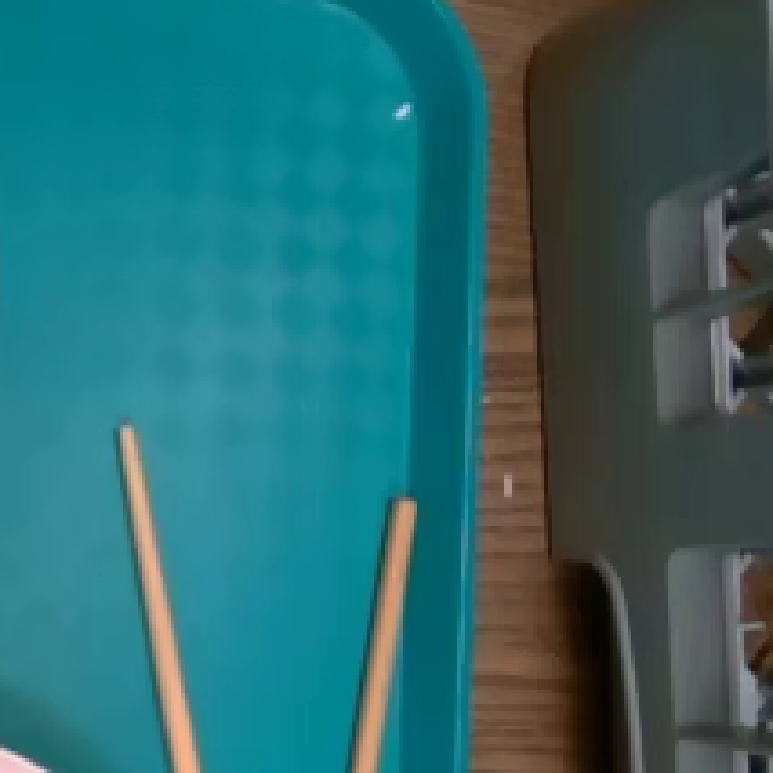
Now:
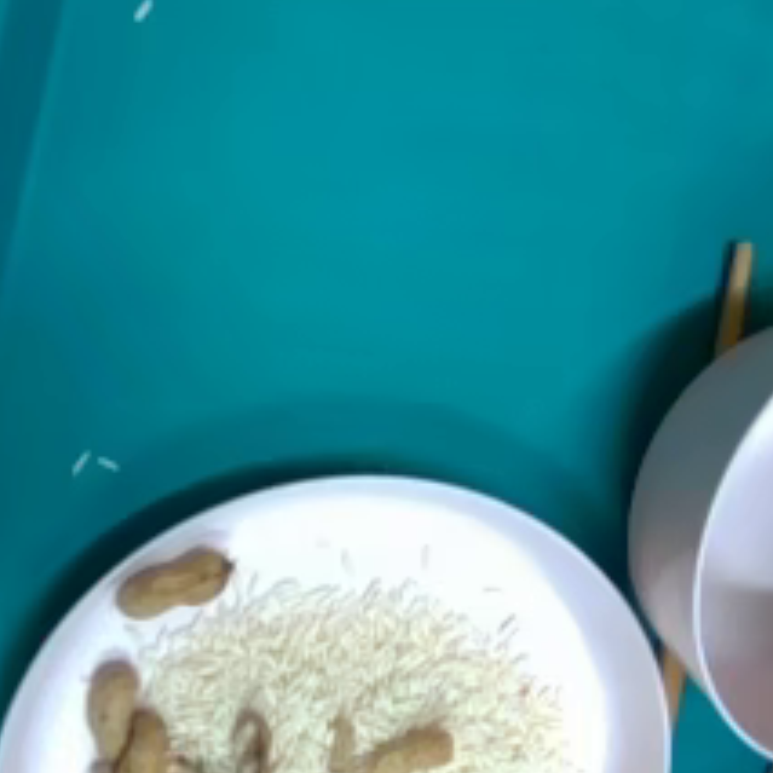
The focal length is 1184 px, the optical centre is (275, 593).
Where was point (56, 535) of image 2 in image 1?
out of view
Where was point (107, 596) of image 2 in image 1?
out of view
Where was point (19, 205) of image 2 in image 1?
out of view
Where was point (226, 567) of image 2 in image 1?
out of view
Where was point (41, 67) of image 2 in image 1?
out of view
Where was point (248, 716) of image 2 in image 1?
out of view
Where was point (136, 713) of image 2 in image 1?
out of view
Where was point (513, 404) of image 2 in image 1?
out of view
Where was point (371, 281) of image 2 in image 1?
out of view
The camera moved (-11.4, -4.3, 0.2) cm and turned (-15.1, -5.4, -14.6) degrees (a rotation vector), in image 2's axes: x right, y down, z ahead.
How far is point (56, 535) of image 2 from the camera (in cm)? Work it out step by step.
Match in image 1: out of view, so can't triangulate
Depth by eye ≈ 29.7 cm
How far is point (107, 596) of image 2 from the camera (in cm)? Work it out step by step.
Match in image 1: out of view, so can't triangulate
Depth by eye ≈ 29.4 cm
